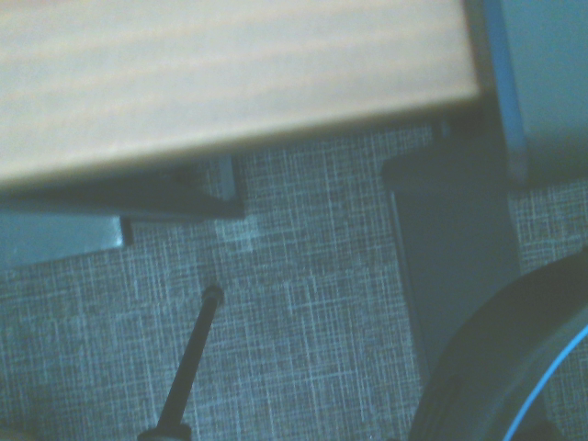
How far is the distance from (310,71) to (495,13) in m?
0.03

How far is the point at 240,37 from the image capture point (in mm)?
90

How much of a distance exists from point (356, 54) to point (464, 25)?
0.058 ft

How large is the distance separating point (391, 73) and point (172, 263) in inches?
32.32

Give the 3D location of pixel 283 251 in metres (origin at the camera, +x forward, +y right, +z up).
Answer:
(0.870, -0.018, -0.056)

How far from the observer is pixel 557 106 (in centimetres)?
8.3

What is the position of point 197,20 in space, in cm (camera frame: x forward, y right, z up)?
(9.0, -1.6, 3.1)

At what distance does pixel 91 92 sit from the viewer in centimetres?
8.9

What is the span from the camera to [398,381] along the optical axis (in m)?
0.85

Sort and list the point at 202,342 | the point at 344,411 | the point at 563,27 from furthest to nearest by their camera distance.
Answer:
the point at 344,411, the point at 202,342, the point at 563,27

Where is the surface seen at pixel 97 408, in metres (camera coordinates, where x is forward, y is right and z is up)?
(0.879, -0.308, -0.302)

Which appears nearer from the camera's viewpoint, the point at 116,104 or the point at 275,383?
the point at 116,104

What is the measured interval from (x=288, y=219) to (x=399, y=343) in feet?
0.84

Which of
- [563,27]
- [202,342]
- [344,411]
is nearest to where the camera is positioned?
[563,27]

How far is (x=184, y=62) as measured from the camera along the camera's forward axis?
0.09 metres

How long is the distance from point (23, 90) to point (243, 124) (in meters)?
0.04

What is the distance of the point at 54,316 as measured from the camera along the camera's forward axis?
0.88 m

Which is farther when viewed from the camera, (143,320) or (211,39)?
(143,320)

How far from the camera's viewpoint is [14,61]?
0.292 feet

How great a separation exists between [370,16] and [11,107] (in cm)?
5.9

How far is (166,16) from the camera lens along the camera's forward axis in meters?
0.09

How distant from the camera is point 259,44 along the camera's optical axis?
9.0cm

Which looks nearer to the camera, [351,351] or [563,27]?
[563,27]
